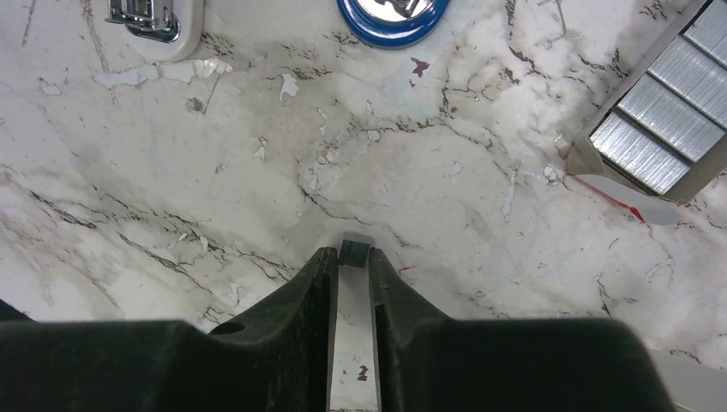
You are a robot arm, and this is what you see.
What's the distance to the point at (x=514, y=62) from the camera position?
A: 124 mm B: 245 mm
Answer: A
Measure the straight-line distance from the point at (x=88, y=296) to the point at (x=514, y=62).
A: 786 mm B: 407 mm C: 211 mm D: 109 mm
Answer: C
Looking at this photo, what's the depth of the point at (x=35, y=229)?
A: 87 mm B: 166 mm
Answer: B
